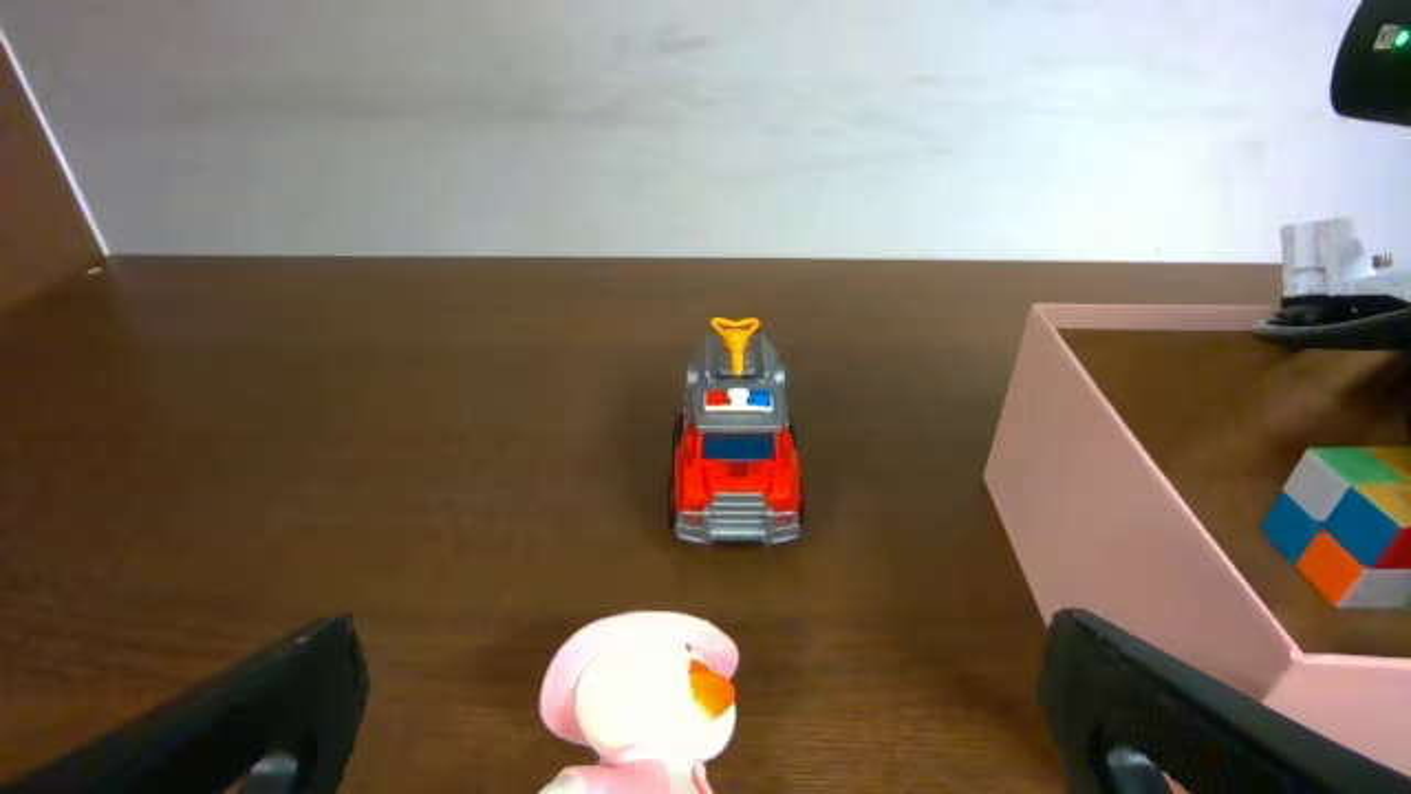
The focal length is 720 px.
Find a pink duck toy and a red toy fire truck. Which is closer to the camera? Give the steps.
Pink duck toy: pixel (640, 695), depth ≈ 22.9 cm
Red toy fire truck: pixel (739, 451), depth ≈ 32.0 cm
Depths: 22.9 < 32.0
Closer to the camera: pink duck toy
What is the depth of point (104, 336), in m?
0.52
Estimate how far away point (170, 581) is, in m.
0.33
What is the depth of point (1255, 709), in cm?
6.6
